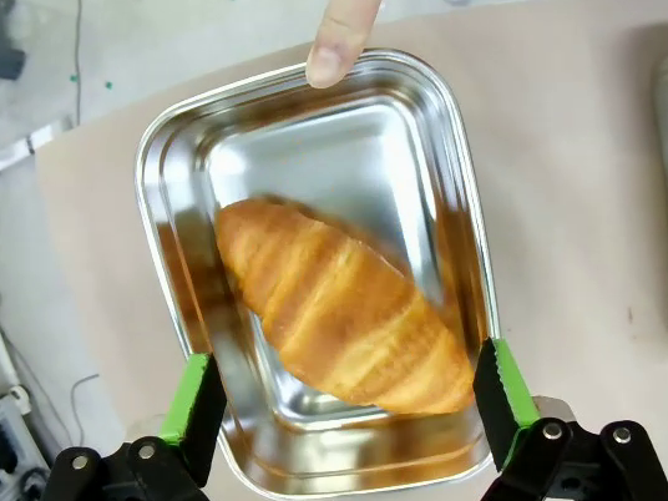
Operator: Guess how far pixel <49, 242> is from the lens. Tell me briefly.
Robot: The distance from the camera to pixel <49, 242> is 47.5in.
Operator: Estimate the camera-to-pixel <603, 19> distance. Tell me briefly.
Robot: From the lens, pixel <603, 19> is about 7.0in away.
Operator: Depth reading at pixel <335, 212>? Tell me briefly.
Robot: Looking through the camera, pixel <335, 212> is about 8.4in away.
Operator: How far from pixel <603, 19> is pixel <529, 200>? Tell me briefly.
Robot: The straight-line distance between pixel <529, 200> and pixel <603, 19> is 4.1in.
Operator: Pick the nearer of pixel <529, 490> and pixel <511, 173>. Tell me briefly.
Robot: Between pixel <529, 490> and pixel <511, 173>, the one that comes first in depth is pixel <529, 490>.
